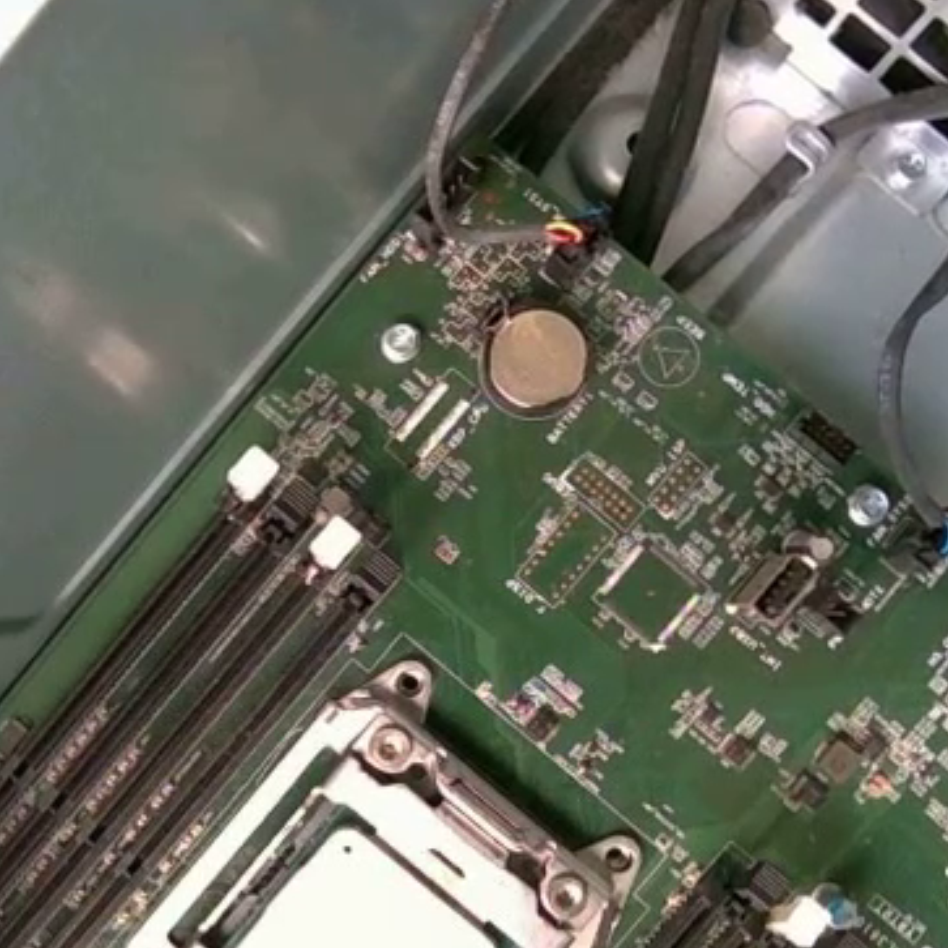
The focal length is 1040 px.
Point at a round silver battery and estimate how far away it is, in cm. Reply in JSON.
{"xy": [534, 364], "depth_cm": 20.5}
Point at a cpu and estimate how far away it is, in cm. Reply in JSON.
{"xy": [361, 928], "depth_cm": 20.6}
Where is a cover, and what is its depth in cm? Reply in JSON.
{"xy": [432, 771], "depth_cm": 20.8}
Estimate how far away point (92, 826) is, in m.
0.214
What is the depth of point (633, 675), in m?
0.211
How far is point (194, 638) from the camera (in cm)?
21.1
